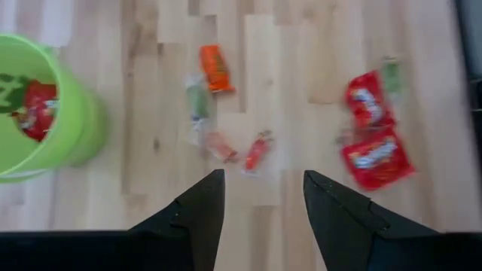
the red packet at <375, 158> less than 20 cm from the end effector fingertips No
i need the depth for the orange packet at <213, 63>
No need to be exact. 34 cm
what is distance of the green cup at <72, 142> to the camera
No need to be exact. 26 cm
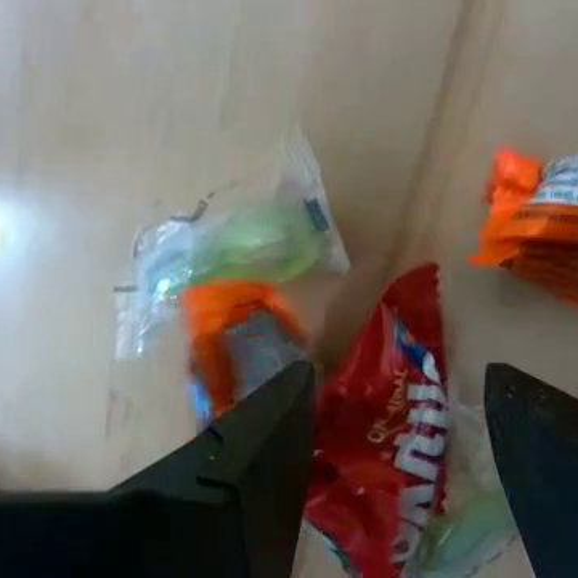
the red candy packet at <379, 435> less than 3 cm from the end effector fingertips Yes
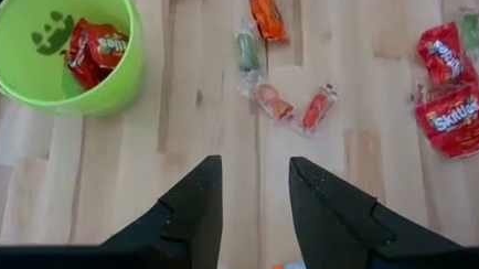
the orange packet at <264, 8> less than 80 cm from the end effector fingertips Yes
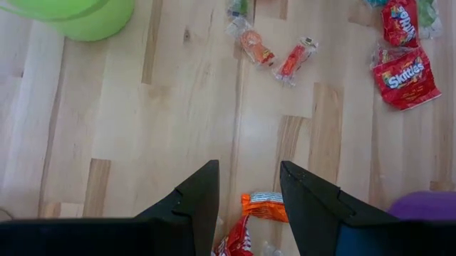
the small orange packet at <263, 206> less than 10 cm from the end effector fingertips No
